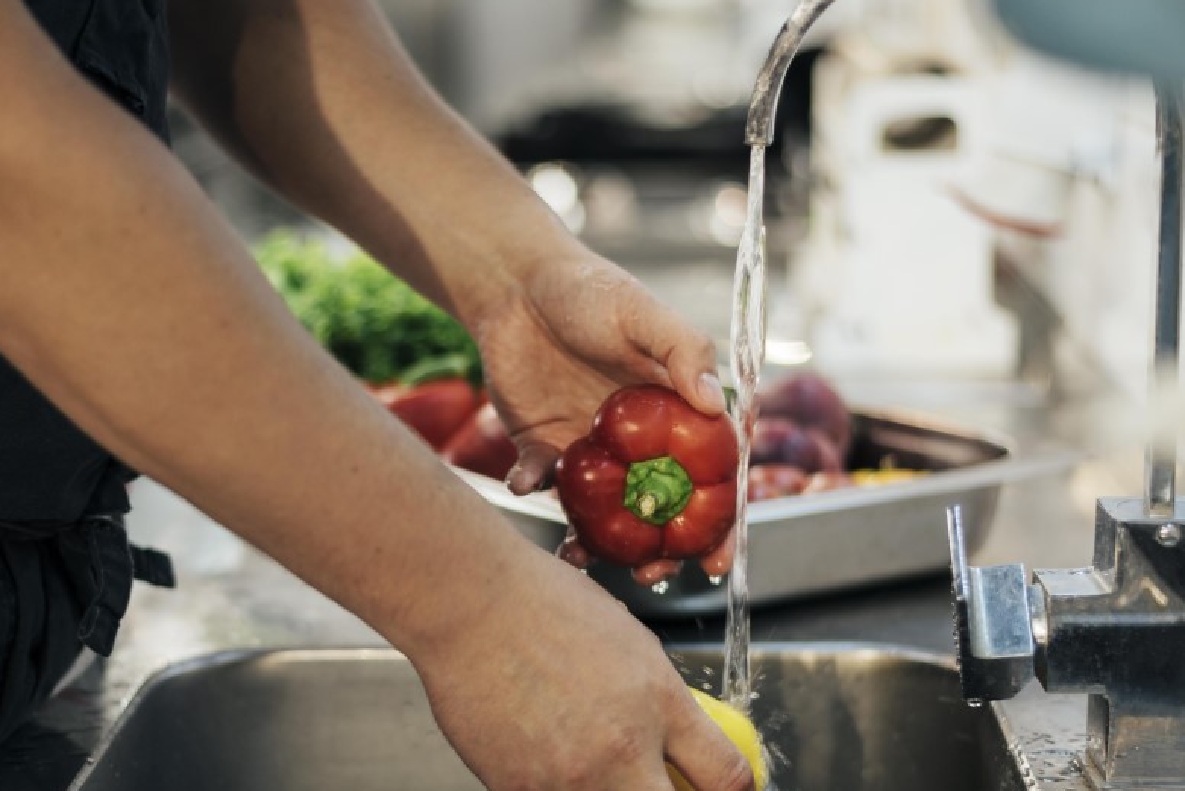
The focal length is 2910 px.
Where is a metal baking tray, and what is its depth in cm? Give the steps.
Location: (829, 518)
Endpoints: (528, 536), (1056, 463)
Apparent span = √((1056 - 528)² + (536 - 463)²) = 533 px
Actual span ≈ 26.4 cm
Distance from the camera = focal length × actual span / apparent span = 2910 × 26.4 / 533 = 144.1 cm
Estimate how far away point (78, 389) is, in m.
0.99
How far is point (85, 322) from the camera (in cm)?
97.4
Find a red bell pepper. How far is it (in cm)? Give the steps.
Location: (651, 479)
Endpoints: (571, 523), (735, 431)
Apparent span = √((735 - 571)² + (523 - 431)²) = 188 px
Actual span ≈ 8.7 cm
Distance from the camera = focal length × actual span / apparent span = 2910 × 8.7 / 188 = 134.7 cm
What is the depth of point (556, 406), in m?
1.37
